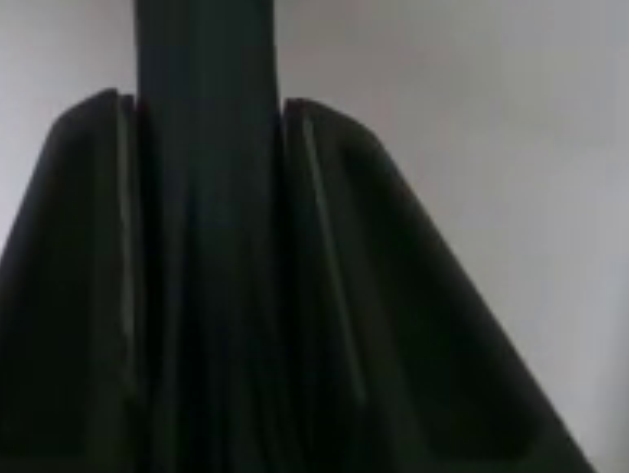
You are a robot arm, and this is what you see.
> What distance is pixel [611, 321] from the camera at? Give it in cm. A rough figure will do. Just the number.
29
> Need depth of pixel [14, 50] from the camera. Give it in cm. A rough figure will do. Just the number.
26
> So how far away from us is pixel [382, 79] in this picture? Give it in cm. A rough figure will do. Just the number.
27
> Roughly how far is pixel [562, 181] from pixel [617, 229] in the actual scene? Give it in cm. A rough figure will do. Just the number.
2
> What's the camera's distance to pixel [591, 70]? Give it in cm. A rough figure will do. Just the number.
28
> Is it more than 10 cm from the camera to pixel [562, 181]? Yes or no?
yes
